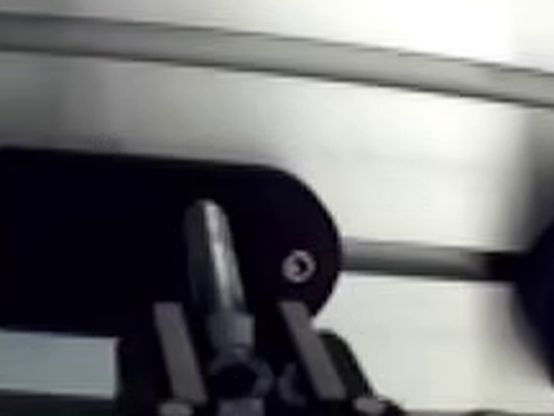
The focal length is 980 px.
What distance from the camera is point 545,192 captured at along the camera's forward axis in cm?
26.5

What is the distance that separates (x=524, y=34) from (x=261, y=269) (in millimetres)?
92

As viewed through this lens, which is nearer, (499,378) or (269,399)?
(269,399)

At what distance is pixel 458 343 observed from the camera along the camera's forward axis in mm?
274

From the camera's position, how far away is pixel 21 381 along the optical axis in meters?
0.25

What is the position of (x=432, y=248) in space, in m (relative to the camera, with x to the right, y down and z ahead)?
(0.044, 0.011, 0.271)

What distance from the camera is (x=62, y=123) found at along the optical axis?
0.762 feet

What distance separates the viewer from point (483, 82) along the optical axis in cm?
25.8

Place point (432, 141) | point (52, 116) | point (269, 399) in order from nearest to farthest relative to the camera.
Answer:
point (269, 399)
point (52, 116)
point (432, 141)

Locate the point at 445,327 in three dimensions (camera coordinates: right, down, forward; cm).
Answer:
(4.8, 3.3, 27.2)

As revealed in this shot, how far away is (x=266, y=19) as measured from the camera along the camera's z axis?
234 mm

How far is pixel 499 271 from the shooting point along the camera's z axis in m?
0.28

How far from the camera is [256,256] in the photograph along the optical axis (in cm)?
24.0

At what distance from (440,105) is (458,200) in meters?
0.03

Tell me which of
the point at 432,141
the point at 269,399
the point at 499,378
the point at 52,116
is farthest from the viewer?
the point at 499,378

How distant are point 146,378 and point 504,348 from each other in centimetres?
15.2

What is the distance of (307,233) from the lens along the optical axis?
0.802 ft

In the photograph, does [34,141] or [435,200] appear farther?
[435,200]

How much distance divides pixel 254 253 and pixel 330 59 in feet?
0.17

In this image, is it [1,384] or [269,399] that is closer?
[269,399]

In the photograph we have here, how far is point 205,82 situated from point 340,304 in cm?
7.0

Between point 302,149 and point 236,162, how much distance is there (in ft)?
0.06

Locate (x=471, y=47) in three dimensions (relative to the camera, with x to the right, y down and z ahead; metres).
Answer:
(0.051, -0.041, 0.246)
